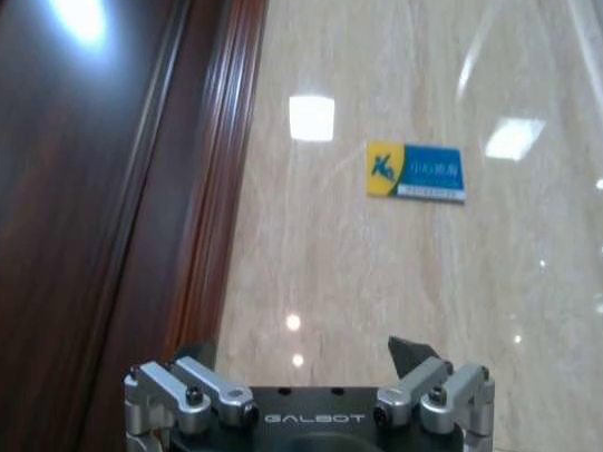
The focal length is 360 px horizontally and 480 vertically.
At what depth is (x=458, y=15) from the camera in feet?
1.874

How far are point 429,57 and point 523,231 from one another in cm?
22.9

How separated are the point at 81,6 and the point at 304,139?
1.937 feet

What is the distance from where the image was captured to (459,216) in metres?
0.446

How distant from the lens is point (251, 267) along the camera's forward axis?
1.387 feet

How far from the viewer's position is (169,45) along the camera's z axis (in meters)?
0.691

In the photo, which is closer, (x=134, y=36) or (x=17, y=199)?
(x=17, y=199)

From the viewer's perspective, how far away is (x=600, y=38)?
55.0cm

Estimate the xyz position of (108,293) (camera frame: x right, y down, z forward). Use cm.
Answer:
(-28.0, 7.3, 51.2)

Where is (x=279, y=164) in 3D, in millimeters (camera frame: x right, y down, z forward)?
(-29, -62, 476)

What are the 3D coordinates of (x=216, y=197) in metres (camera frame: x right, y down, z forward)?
(-0.103, -0.026, 0.435)

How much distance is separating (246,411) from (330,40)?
1.648ft

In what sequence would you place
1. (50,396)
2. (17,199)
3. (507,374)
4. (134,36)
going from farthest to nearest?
(134,36), (17,199), (50,396), (507,374)

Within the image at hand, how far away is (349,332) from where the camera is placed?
394 millimetres

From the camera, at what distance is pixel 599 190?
45.7 centimetres

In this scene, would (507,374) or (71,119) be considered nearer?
(507,374)

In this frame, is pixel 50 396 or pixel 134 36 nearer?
pixel 50 396

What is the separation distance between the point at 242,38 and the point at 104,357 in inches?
15.45

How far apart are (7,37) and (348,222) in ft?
2.506

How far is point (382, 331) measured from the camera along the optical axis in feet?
1.295

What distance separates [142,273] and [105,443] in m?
0.174

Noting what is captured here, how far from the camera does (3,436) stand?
1.457ft

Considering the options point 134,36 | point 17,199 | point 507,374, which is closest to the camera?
point 507,374
